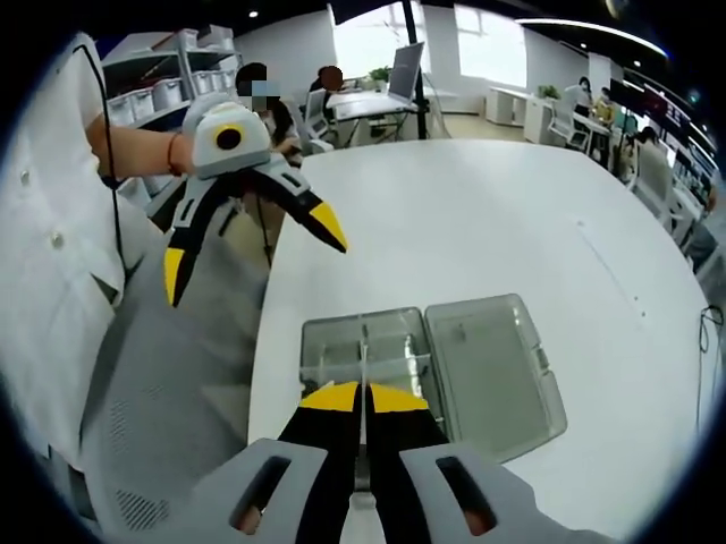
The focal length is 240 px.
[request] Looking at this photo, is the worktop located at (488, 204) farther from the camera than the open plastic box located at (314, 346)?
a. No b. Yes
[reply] b
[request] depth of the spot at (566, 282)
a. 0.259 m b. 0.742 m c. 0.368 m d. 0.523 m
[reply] a
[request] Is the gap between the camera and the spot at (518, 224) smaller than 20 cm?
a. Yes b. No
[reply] b
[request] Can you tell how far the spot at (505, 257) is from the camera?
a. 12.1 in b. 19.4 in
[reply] a
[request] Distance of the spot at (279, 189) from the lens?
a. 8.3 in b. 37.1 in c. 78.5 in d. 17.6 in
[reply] a
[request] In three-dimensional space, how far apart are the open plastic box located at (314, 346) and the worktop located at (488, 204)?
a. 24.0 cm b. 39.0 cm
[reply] b
